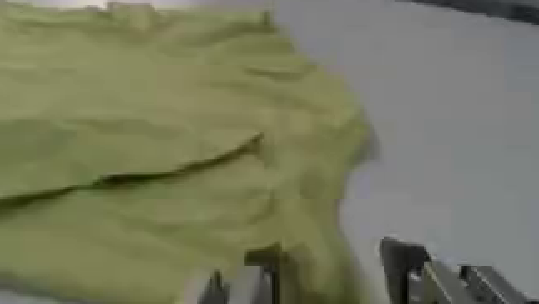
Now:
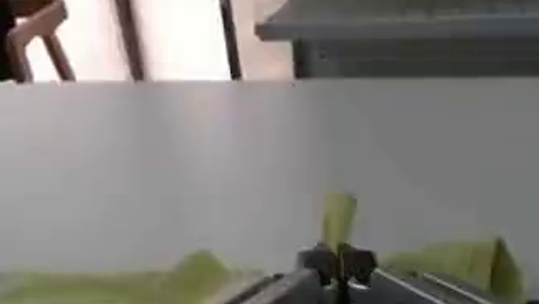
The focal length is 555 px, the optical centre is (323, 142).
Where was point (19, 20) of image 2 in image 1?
out of view
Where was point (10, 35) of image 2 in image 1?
out of view
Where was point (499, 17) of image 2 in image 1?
out of view
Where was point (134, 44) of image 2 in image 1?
out of view
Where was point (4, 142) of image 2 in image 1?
out of view
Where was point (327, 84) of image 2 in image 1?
out of view
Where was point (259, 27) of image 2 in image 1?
out of view
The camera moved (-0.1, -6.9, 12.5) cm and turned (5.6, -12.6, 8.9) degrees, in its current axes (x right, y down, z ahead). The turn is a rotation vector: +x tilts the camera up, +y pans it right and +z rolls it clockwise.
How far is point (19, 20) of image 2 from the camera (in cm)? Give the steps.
Same point in image 1: out of view, so can't triangulate
Depth ≈ 186.2 cm
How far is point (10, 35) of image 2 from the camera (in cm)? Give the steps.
Same point in image 1: out of view, so can't triangulate
Depth ≈ 142.2 cm
